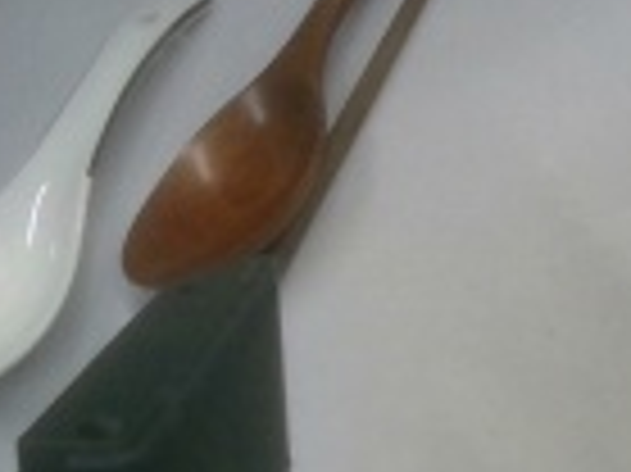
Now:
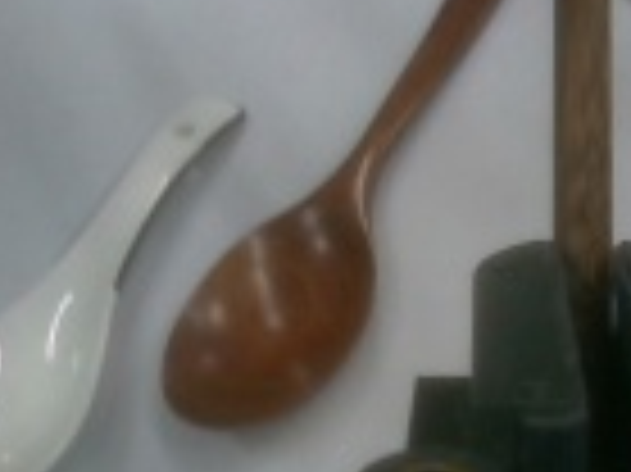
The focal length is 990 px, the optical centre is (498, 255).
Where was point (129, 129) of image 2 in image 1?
[98, 24]
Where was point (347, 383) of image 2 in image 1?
[319, 249]
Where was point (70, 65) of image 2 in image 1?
out of view
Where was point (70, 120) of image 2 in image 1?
[41, 21]
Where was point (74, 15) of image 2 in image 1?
out of view
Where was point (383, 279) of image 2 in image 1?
[352, 146]
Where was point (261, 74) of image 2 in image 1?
out of view
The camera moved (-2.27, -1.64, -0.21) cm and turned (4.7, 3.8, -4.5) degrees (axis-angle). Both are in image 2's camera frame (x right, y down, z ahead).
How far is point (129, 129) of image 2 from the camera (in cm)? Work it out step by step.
In image 1: (98, 24)
Lens distortion: small
Corrected for the turn = (98, 24) rotated by (-4.7, -3.8, 4.5) degrees = (44, 69)
Shift in x = 44 - 129 = -85 px
Pixels from centre = 44 - 498 = -454 px
Depth = (focal length * move right - pixels from centre * move ahead) / shift = (990 * (-2.27) - (-454) * (-0.21)) / (-85) = (-2247.3 - 95.34) / (-85) = -2342.64 / (-85) = 27.6 cm
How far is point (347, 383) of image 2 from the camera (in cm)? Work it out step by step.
In image 1: (319, 249)
Lens distortion: small
Corrected for the turn = (319, 249) rotated by (-4.7, -3.8, 4.5) degrees = (248, 314)
Shift in x = 248 - 347 = -99 px
Pixels from centre = 248 - 498 = -250 px
Depth = (focal length * move right - pixels from centre * move ahead) / shift = (990 * (-2.27) - (-250) * (-0.21)) / (-99) = (-2247.3 - 52.5) / (-99) = -2299.8 / (-99) = 23.2 cm
